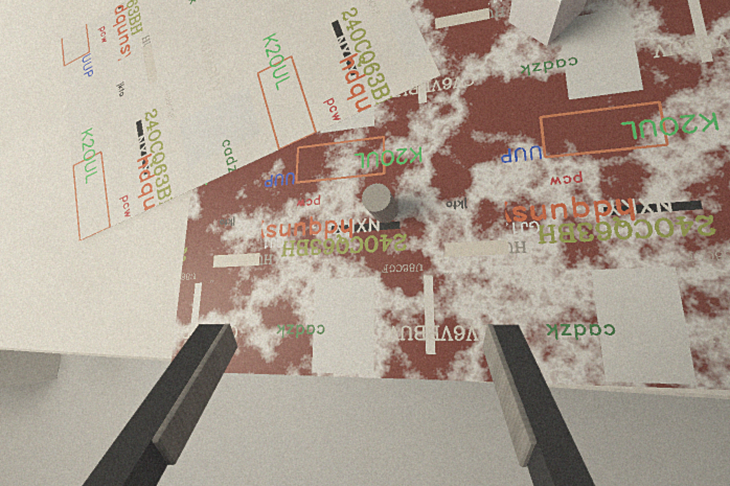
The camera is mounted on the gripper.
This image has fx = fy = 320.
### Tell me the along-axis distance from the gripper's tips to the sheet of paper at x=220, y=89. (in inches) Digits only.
8.0

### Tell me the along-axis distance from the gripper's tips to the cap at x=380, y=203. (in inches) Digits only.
3.7

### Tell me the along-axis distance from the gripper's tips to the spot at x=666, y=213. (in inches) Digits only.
3.2

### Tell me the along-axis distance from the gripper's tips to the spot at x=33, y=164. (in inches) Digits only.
8.0

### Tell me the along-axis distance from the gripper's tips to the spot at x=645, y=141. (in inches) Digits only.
4.4

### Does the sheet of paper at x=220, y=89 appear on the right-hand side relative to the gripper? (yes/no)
no

